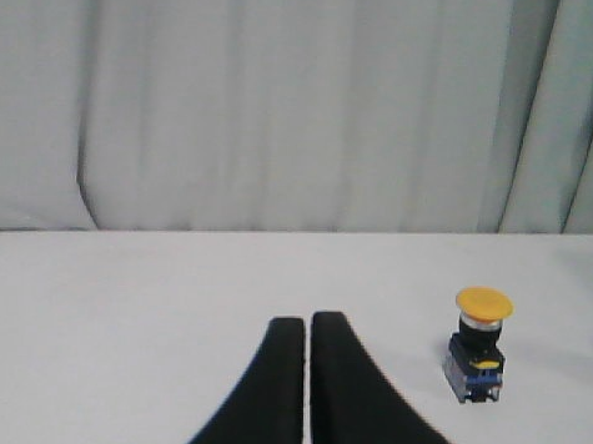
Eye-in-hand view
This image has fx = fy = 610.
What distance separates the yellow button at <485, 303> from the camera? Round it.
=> Approximately 0.43 meters.
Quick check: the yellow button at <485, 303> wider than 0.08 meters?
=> No.
